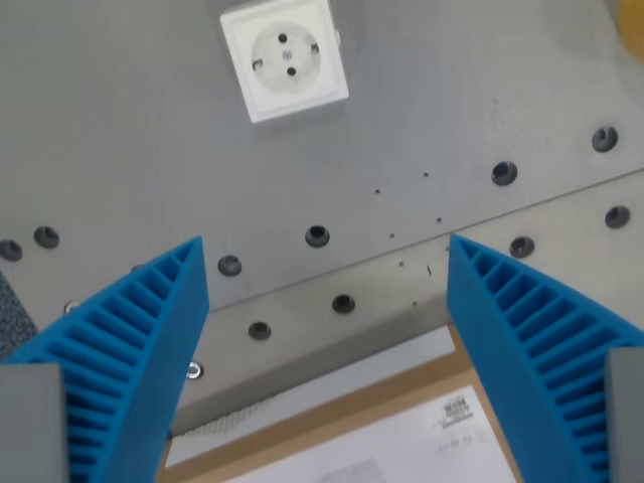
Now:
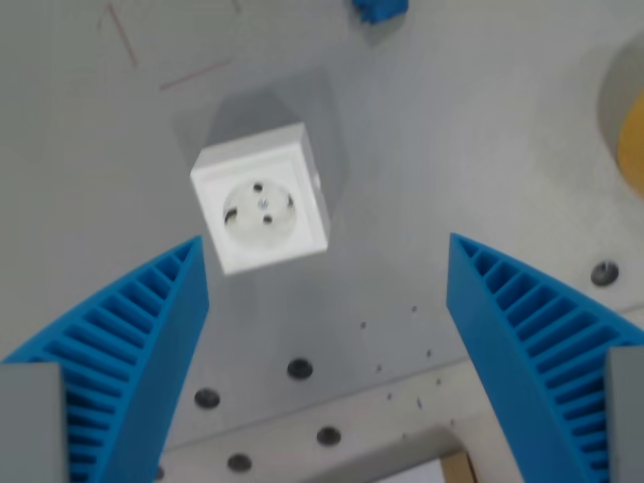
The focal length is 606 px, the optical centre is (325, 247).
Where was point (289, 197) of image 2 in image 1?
[313, 44]
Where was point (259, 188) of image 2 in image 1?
[283, 39]
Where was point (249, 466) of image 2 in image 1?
[268, 334]
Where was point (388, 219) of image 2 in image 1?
[403, 83]
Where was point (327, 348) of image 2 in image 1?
[343, 215]
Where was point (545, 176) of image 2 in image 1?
[552, 38]
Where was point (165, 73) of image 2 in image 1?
out of view
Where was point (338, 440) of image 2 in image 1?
[353, 307]
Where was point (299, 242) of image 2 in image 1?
[322, 88]
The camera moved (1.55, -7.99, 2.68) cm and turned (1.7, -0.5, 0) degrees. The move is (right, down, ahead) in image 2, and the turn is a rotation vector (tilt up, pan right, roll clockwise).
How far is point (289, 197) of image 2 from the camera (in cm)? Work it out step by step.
In image 1: (313, 44)
Lens distortion: small
Without the rotation = (313, 44) rotated by (-1.7, 0.5, 0) degrees = (318, 64)
Disparity in y = 64 - 197 = -133 px
Pixels from centre = 64 - 247 = -183 px
Depth = (focal length * move down - pixels from centre * move ahead) / disparity = (606 * (-7.99) - (-183) * 2.68) / (-133) = (-4841.94 - (-490.44)) / (-133) = -4351.5 / (-133) = 32.7 cm
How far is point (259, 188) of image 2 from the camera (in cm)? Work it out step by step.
In image 1: (283, 39)
Lens distortion: small
Without the rotation = (283, 39) rotated by (-1.7, 0.5, 0) degrees = (289, 59)
Disparity in y = 59 - 188 = -129 px
Pixels from centre = 59 - 247 = -188 px
Depth = (focal length * move down - pixels from centre * move ahead) / disparity = (606 * (-7.99) - (-188) * 2.68) / (-129) = (-4841.94 - (-503.84)) / (-129) = -4338.1 / (-129) = 33.6 cm
